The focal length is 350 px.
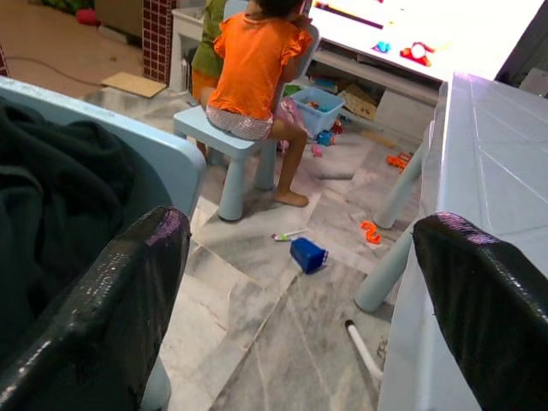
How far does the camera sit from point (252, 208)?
4.296ft

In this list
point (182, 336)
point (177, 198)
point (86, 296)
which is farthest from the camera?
point (182, 336)

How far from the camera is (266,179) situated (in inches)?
54.19

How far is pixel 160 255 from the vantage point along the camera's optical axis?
0.262 ft

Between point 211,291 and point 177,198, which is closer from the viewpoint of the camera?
point 177,198

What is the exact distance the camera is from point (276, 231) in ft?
4.069

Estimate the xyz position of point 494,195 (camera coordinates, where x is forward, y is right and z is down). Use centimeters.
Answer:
(29.9, 18.9, -0.6)

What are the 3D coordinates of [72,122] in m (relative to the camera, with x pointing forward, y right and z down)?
(0.381, -0.224, -0.088)

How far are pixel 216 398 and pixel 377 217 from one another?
2.835ft

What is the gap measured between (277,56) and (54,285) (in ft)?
3.172

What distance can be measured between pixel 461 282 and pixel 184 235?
7.2 cm

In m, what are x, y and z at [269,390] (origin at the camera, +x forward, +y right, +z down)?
(0.839, -0.015, 0.454)

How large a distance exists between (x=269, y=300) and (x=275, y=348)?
14.1 cm

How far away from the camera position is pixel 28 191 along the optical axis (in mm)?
271

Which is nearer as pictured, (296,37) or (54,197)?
(54,197)

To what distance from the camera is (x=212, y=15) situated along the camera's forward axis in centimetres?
142.1

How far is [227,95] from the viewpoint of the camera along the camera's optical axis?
43.03 inches

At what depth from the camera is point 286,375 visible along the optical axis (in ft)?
2.859

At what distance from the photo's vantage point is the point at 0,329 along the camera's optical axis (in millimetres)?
197

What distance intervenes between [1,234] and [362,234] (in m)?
1.218

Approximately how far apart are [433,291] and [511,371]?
0.028 metres

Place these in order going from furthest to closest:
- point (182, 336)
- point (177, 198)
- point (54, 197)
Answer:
point (182, 336)
point (177, 198)
point (54, 197)

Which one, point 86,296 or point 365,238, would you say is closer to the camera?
point 86,296
